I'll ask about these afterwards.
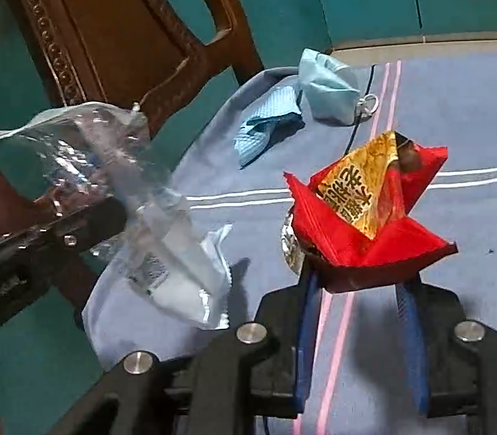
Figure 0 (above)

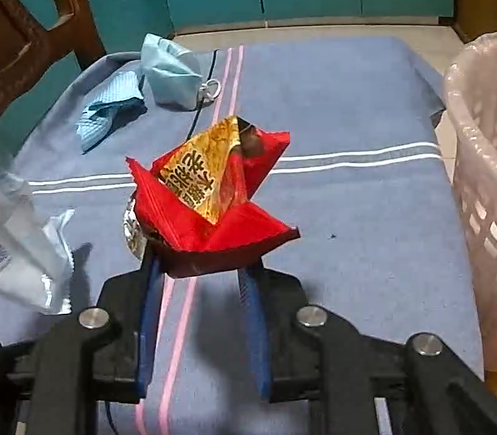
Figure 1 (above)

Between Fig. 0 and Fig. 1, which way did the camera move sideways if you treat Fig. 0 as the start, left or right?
right
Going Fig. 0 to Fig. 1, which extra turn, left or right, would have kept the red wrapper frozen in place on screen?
left
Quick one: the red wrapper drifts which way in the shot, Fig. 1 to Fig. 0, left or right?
right
